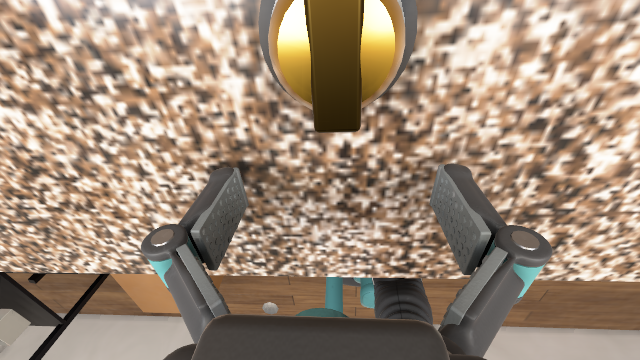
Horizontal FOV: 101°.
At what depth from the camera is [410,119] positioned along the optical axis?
12.9 centimetres

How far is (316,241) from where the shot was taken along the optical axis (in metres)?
0.185

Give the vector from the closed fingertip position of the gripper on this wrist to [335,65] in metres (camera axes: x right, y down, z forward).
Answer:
(-0.004, -0.036, -0.059)

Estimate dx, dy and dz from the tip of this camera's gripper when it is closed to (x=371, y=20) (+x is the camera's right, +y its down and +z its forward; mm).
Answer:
(6, -45, -65)

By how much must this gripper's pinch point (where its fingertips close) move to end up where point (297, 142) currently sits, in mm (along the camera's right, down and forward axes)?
(-20, -22, 4)

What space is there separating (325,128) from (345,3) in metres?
0.035

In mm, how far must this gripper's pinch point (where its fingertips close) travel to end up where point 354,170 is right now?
18

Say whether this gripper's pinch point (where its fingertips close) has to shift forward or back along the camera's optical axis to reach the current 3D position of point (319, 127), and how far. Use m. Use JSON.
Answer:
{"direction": "back", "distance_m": 0.047}

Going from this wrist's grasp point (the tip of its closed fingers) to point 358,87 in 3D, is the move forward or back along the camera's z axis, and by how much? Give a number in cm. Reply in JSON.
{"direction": "back", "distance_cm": 5.6}

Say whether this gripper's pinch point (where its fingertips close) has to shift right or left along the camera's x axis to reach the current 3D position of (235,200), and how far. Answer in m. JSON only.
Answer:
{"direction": "left", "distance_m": 0.050}

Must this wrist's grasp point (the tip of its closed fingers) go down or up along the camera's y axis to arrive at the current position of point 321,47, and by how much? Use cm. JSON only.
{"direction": "up", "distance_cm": 4.0}

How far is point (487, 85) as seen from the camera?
0.118m

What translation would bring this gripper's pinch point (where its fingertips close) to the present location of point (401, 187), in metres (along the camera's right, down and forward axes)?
(0.039, 0.002, 0.017)

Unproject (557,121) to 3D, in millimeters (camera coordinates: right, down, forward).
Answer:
(112, -28, 125)

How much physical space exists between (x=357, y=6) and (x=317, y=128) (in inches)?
1.42

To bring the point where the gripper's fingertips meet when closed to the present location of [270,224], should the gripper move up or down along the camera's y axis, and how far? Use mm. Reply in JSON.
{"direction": "down", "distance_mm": 28}

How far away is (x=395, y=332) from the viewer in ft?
0.107

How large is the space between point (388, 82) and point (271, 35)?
39 millimetres

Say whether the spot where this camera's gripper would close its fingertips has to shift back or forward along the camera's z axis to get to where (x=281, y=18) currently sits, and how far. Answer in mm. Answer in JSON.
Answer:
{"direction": "back", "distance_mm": 63}

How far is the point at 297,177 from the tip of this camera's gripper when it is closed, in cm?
2.8
